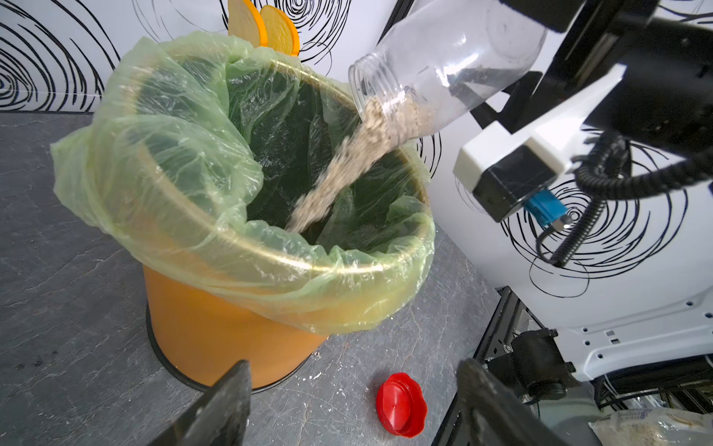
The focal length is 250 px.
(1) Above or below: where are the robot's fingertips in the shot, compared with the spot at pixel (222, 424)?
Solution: In the shot, the robot's fingertips are above the spot at pixel (222, 424).
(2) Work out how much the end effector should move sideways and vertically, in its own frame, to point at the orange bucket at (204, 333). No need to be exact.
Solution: Go 5 in left and 3 in down.
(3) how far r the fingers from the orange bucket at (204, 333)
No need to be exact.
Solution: Something like 6 in.
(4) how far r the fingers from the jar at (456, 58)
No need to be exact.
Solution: Something like 7 in.
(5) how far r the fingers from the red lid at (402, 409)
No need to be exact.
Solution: Something like 14 in.
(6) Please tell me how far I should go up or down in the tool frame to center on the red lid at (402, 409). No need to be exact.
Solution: Shift 12 in down.
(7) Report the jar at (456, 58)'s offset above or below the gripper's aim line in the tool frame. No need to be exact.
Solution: It's 4 in up in the gripper's frame.
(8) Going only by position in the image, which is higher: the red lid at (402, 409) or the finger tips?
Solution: In the image, the finger tips appear higher than the red lid at (402, 409).
